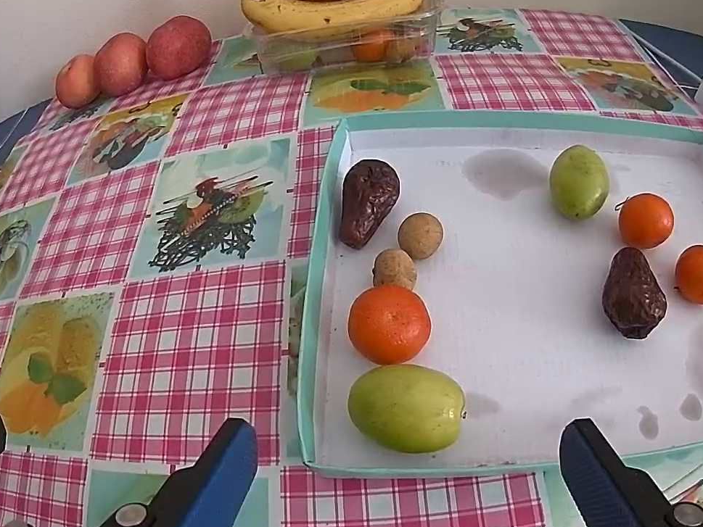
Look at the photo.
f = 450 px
Which way should I slide the picture under the crop box to centre the tray at (510, 289), left or right? Format: JSON

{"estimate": "left"}

Which way should the wrist camera pan, right or left, to push the tray at (510, 289) out of the image soonest? Format: JSON

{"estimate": "left"}

